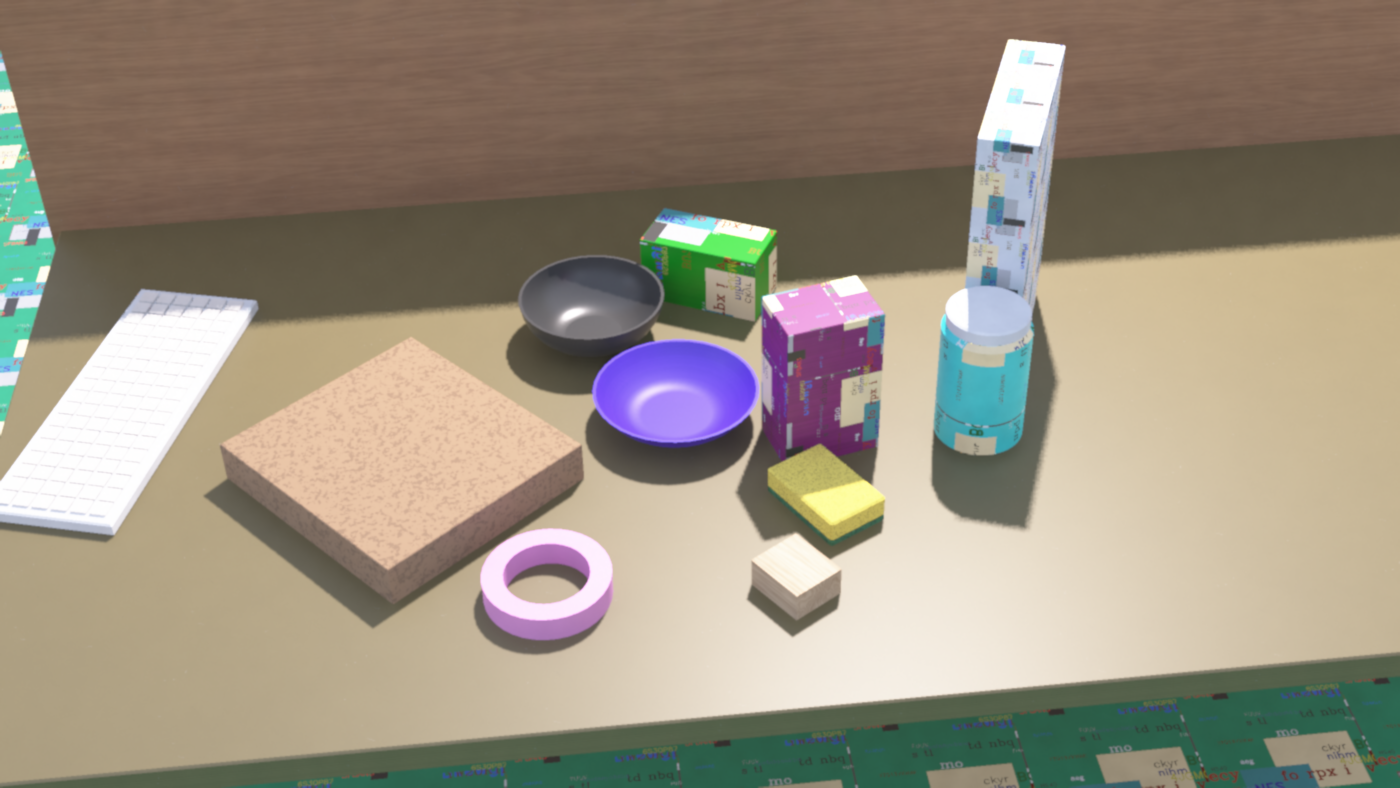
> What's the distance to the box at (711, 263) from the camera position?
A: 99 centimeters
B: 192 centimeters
B: 192 centimeters
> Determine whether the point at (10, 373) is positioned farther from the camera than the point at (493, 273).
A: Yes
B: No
A: Yes
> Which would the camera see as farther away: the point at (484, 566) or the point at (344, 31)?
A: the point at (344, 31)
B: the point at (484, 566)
A: the point at (344, 31)
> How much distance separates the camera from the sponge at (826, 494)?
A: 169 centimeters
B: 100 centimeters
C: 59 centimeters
A: 169 centimeters
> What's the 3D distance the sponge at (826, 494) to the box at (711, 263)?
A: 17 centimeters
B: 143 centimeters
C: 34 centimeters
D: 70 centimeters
C: 34 centimeters
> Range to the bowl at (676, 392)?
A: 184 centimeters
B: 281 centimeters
A: 184 centimeters
